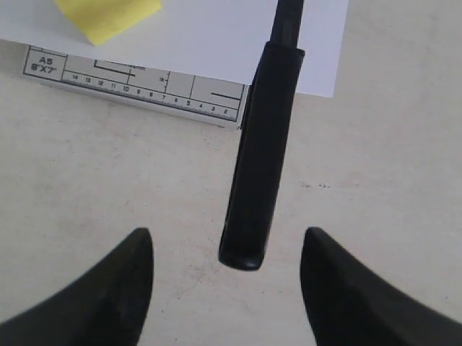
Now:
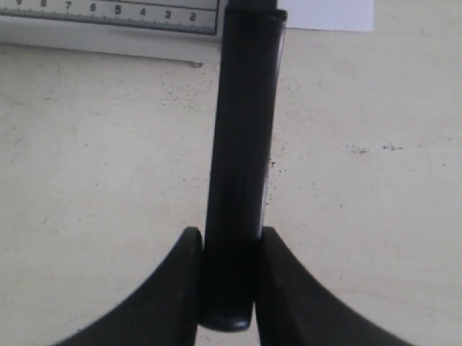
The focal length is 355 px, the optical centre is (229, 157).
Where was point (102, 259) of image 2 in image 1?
[156, 228]
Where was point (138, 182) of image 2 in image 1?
[181, 187]
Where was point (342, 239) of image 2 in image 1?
[290, 233]
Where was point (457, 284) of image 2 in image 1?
hidden
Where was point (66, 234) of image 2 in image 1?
[138, 212]
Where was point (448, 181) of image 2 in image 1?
[353, 208]
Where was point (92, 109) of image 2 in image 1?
[160, 144]
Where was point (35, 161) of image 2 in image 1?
[125, 169]
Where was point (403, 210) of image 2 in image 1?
[326, 221]
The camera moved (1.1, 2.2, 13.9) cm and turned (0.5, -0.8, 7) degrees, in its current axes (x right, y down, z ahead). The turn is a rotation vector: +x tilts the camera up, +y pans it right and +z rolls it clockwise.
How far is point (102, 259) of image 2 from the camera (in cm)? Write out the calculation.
In image 1: (156, 228)
Lens distortion: small
Corrected for the turn = (156, 228) rotated by (-0.5, 0.8, -7) degrees = (170, 239)
Parallax in x = 170 - 102 = 68 px
Pixels from centre = 170 - 229 = -59 px
Depth = (focal length * move right - pixels from centre * move ahead) / parallax = (355 * 1.1 - (-59) * 13.9) / 68 = (390.5 - (-820.1)) / 68 = 1210.6 / 68 = 17.8 cm
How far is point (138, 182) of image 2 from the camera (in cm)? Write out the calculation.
In image 1: (181, 187)
Lens distortion: small
Corrected for the turn = (181, 187) rotated by (-0.5, 0.8, -7) degrees = (190, 195)
Parallax in x = 190 - 138 = 52 px
Pixels from centre = 190 - 229 = -39 px
Depth = (focal length * move right - pixels from centre * move ahead) / parallax = (355 * 1.1 - (-39) * 13.9) / 52 = (390.5 - (-542.1)) / 52 = 932.6 / 52 = 17.9 cm
